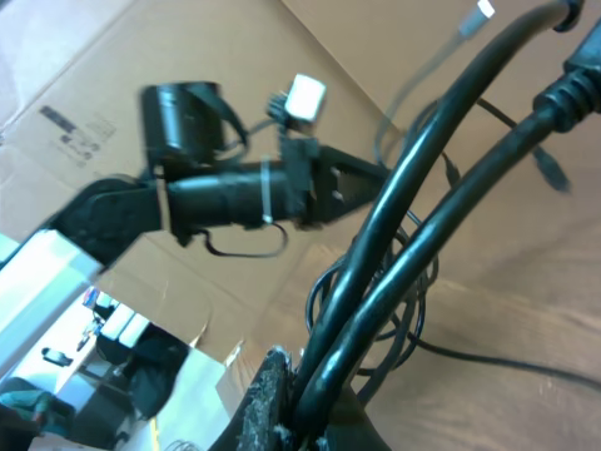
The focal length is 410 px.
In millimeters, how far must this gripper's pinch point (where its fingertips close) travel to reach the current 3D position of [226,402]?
900

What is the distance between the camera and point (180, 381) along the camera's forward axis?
11.179 feet

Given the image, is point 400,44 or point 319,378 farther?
point 400,44

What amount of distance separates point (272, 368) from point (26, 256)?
30.2 cm

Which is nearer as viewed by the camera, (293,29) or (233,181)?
(233,181)

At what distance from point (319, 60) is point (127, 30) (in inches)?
17.73

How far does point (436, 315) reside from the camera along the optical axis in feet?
1.916

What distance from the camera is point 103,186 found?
1.029 ft

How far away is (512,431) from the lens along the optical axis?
409 millimetres

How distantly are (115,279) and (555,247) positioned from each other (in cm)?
82.6

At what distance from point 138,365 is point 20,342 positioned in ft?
11.749

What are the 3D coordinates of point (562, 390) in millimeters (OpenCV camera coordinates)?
(263, 165, 396)

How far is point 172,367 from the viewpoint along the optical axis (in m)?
3.518

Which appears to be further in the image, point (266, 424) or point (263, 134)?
point (263, 134)

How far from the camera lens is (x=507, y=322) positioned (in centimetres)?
48.8

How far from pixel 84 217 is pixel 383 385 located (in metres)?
0.457

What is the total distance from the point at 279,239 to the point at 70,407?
3453 millimetres

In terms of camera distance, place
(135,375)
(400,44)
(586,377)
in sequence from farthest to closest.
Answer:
1. (135,375)
2. (400,44)
3. (586,377)

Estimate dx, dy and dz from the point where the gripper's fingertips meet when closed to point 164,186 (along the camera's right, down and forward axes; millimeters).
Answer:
(-115, -67, 245)

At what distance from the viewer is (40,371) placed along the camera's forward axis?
3.537m

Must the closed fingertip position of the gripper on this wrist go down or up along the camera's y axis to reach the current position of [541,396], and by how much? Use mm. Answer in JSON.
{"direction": "down", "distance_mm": 141}

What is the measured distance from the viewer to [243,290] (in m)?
1.014

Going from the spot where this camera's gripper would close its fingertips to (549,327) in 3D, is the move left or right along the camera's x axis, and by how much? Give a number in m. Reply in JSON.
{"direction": "right", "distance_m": 0.276}

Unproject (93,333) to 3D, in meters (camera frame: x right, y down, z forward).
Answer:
(-1.829, 0.957, 3.638)

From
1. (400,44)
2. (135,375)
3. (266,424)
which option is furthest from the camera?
(135,375)

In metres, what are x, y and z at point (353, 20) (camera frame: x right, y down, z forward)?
(0.113, -0.431, 0.847)

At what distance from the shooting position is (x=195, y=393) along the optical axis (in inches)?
120.14
